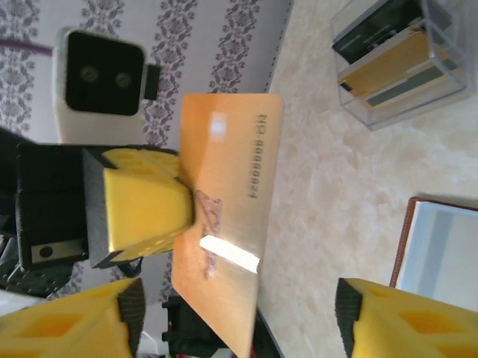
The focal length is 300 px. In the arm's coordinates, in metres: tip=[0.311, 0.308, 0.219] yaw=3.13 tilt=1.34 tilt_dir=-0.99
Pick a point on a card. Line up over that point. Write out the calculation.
Card: pixel (228, 187)
Spot straight below the gripper: (242, 293)
Gap right in the image ≈ 0.010 m (measured in the arm's xy plane; from this camera angle, the point appears left of the landing spot)
Gap up in the image ≈ 0.031 m
Image right, in the arm's axes = (cos(yaw), sin(yaw)) = (cos(3.13), sin(3.13)) = (-1.000, 0.012)
Image up, in the arm's axes = (-sin(yaw), cos(yaw)) = (-0.012, -1.000)
Move = gap right × image right + gap up × image up = 0.010 × (-1.000, 0.012) + 0.031 × (-0.012, -1.000) = (-0.010, -0.031) m
Target = tip + move = (0.311, 0.308) + (-0.010, -0.031) = (0.301, 0.277) m
Distance to move = √((-0.010)² + (-0.031)²) = 0.033 m
Lined up before moving (within 0.02 m)? 0.033 ≥ 0.02, so no
